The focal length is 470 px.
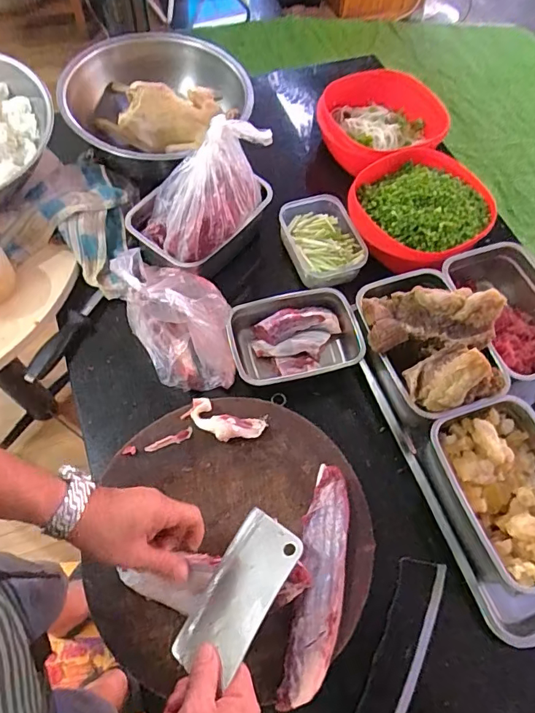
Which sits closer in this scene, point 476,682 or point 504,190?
point 476,682

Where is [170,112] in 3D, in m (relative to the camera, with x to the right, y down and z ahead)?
(-0.160, -0.401, 0.775)

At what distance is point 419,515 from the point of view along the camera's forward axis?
1.987 feet

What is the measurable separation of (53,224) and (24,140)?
0.157 metres

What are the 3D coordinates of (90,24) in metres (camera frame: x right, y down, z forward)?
(-0.817, -1.531, 2.177)

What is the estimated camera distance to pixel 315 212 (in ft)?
2.634

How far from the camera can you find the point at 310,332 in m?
0.698

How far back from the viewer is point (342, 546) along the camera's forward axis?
20.70 inches

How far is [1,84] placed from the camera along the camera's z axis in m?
0.749

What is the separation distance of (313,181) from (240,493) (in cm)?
69.9

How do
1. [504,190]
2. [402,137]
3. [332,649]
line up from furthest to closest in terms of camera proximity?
[504,190], [402,137], [332,649]

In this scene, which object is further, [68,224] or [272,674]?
[68,224]

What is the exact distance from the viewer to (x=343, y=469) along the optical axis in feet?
1.927

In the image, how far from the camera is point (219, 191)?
653mm

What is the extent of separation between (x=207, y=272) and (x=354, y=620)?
19.42 inches

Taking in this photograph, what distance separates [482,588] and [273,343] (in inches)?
15.99

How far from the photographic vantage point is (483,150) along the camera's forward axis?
2092 mm

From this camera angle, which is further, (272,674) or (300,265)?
(300,265)

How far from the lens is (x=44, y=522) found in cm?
41.5

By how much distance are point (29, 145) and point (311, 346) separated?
545 millimetres

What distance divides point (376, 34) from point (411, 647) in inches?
108.91

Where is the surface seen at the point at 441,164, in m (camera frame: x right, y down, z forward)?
(0.291, -0.321, 0.788)

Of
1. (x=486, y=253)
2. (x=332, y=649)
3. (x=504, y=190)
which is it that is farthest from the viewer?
(x=504, y=190)
